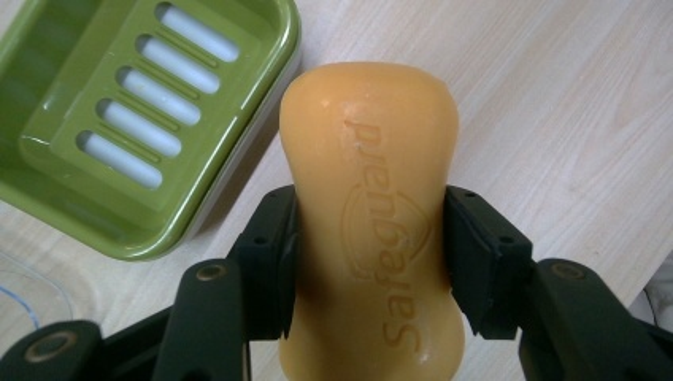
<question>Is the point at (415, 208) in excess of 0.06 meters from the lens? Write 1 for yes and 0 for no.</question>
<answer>1</answer>
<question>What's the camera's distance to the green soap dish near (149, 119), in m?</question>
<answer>Approx. 0.159 meters.</answer>
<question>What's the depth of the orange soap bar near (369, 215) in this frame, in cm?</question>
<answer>Approx. 8.0 centimeters.</answer>
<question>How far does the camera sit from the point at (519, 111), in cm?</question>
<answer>Approx. 18.4 centimeters.</answer>
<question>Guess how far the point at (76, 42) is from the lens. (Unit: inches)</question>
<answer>Approx. 5.7 inches.</answer>
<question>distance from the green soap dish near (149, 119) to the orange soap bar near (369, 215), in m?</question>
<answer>Approx. 0.129 meters.</answer>
